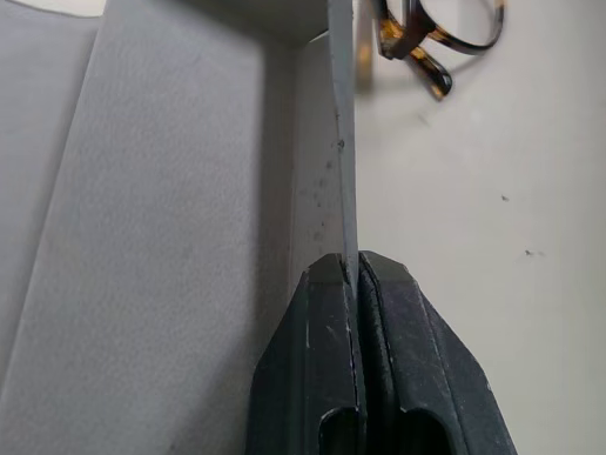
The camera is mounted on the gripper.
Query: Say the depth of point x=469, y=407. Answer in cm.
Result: Maybe 6.0 centimetres.
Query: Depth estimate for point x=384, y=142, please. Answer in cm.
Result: Close to 12.9 centimetres.
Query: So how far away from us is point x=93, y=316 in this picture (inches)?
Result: Maybe 3.7 inches.
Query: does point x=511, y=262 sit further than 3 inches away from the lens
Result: yes
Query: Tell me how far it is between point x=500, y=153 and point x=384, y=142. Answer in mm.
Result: Roughly 35 millimetres in a straight line.
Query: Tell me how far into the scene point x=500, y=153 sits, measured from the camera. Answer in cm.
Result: Roughly 13.4 centimetres from the viewpoint.
